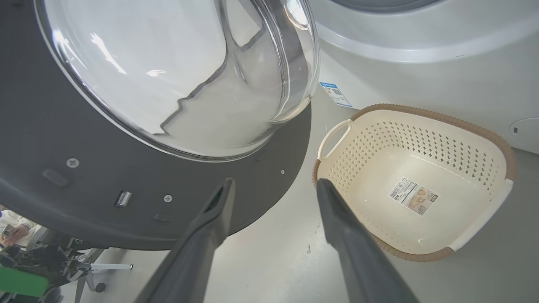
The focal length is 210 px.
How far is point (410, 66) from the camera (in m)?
0.334
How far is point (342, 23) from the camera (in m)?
0.374
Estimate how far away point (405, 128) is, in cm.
43.3
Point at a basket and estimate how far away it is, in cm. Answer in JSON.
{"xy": [418, 167], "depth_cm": 46.4}
